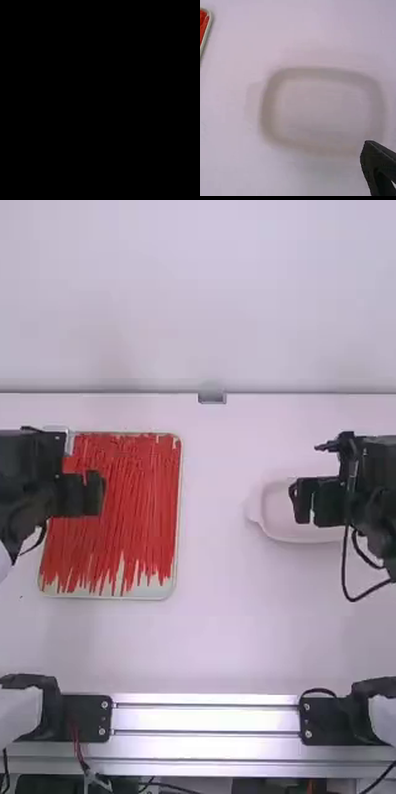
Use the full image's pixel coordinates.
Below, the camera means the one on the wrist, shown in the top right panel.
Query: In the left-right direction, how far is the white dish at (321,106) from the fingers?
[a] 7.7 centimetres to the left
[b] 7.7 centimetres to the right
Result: b
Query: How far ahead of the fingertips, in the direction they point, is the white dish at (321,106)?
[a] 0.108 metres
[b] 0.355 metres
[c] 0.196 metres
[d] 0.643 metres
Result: c
